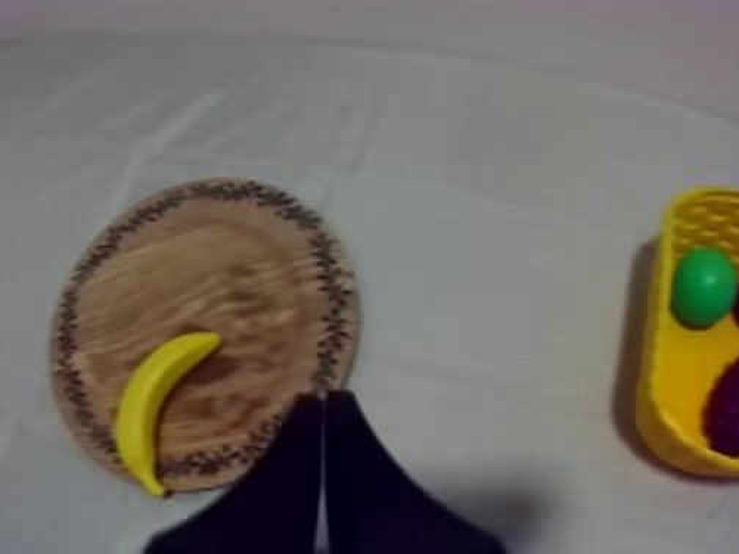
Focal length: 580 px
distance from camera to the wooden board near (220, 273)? 51.7 cm from the camera.
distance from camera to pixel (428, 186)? 53.9 cm from the camera.
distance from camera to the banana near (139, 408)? 42.9 cm from the camera.
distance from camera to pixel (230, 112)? 61.0 cm from the camera.
